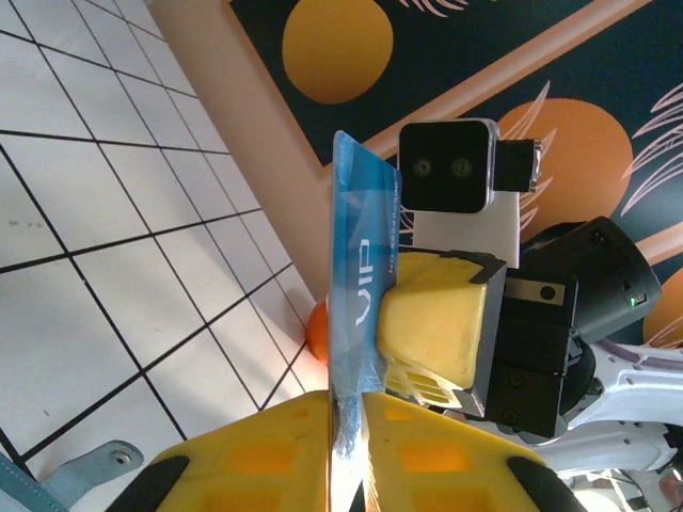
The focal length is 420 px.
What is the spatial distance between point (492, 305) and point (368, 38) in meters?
0.633

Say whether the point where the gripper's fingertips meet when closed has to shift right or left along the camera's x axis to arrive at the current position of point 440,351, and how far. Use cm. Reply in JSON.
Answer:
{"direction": "right", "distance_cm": 2.8}

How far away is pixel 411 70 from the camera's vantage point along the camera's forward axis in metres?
0.659

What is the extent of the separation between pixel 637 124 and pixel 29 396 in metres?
0.775

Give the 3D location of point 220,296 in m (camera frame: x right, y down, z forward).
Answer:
(-0.127, 0.040, 0.449)

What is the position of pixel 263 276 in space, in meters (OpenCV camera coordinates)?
(-0.102, 0.025, 0.565)

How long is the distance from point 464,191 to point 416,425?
13.6 cm

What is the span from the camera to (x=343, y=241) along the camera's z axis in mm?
85

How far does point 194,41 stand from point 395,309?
74.1cm

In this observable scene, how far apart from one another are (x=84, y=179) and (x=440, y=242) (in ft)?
1.011

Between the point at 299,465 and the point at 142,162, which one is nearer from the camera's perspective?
the point at 299,465

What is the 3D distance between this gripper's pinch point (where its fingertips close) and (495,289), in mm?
77

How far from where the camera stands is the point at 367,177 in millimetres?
94

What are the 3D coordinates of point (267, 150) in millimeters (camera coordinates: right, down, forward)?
(-122, -182, 715)

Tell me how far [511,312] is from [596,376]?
0.181 meters

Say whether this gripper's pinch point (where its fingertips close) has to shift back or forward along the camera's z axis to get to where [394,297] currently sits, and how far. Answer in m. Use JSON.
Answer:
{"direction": "forward", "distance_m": 0.027}

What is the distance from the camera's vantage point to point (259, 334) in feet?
1.585

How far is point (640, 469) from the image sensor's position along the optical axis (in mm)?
394

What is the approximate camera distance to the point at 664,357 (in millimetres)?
344

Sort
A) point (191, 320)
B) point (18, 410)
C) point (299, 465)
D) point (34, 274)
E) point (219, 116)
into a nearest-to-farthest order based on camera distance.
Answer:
point (299, 465), point (18, 410), point (34, 274), point (191, 320), point (219, 116)

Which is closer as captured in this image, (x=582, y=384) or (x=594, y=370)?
(x=582, y=384)

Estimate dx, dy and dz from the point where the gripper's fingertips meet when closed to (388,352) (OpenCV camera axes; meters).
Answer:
(0.013, -0.007, 0.027)

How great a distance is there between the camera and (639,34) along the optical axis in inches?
23.47

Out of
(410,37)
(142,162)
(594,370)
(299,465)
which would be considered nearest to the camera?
(299,465)

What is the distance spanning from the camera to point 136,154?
1.428ft

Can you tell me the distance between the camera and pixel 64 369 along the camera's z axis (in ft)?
0.840

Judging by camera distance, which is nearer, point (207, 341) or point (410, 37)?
point (207, 341)
